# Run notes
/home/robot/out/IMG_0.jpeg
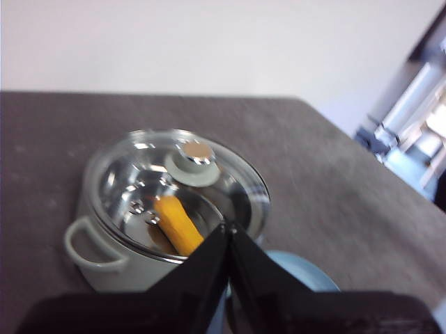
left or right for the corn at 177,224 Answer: Left
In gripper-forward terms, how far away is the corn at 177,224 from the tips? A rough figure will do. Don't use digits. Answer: Twenty-six centimetres
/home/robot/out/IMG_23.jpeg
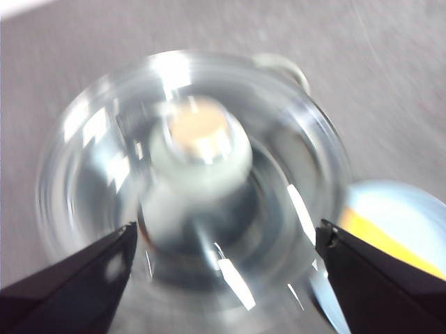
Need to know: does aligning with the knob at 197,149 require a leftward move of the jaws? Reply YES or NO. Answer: YES
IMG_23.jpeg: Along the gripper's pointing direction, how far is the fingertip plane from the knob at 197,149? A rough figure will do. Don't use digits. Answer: Seven centimetres
